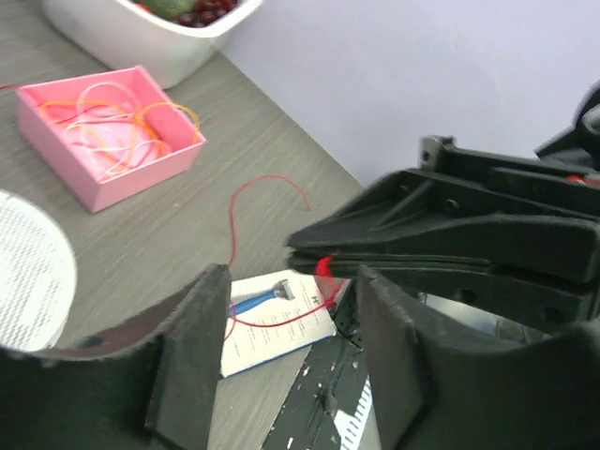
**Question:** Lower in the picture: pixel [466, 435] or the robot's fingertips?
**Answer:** In the picture, pixel [466, 435] appears lower than the robot's fingertips.

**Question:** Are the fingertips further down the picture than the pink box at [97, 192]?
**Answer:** Yes.

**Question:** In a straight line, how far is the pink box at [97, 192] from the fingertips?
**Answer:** 37.3 cm in a straight line.

